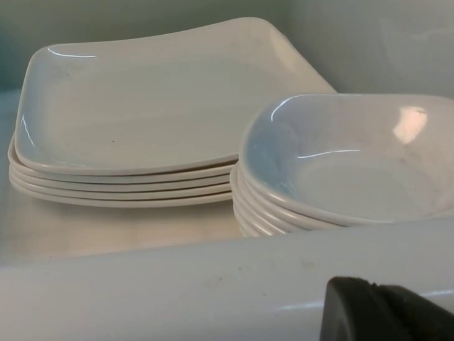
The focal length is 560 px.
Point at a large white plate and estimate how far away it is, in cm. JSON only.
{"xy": [138, 107], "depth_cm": 45.3}
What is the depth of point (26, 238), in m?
0.376
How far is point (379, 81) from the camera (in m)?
0.410
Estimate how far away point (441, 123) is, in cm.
29.5
